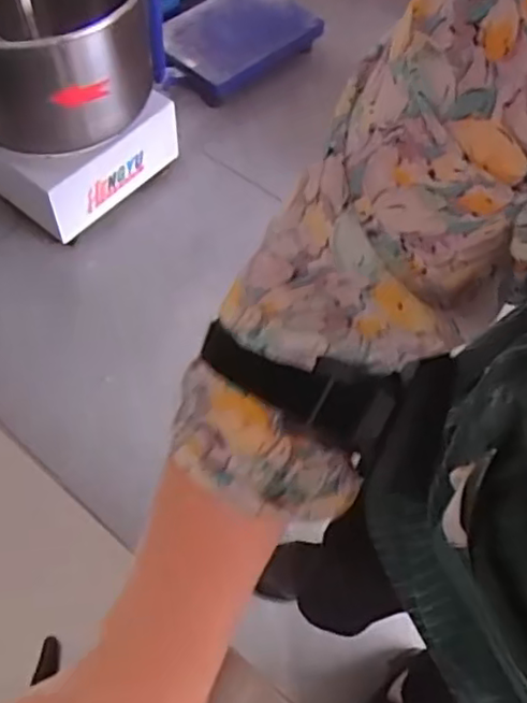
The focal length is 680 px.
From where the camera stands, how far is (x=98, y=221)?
1.571 metres

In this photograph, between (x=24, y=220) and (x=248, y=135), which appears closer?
(x=24, y=220)

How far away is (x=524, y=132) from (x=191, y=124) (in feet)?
5.938

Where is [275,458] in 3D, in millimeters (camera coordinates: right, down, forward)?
(4, 43, 283)

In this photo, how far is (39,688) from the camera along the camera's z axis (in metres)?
0.330

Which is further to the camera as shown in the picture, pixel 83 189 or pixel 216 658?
pixel 83 189

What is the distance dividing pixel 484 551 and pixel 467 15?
301mm

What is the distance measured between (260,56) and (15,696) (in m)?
1.821

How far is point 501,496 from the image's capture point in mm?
394

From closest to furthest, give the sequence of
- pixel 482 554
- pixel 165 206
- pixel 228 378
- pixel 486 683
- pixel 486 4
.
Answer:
pixel 486 4, pixel 228 378, pixel 482 554, pixel 486 683, pixel 165 206

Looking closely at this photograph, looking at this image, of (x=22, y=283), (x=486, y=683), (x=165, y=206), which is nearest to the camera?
(x=486, y=683)

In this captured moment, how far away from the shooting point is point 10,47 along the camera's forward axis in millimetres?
1071

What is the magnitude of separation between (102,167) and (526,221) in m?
1.361

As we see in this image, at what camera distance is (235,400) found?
0.277 m

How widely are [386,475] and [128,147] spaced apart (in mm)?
1326

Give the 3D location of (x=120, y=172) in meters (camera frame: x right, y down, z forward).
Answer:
(-0.331, -0.413, 1.520)

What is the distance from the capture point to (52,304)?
1483 mm

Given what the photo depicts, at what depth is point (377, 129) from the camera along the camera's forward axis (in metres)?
0.226

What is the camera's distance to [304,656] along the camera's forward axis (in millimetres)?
1057

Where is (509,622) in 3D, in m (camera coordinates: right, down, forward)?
(0.130, 0.144, 0.387)

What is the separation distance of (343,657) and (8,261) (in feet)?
3.308

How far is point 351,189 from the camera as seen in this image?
0.784ft

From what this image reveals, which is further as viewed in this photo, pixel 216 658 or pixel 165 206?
pixel 165 206
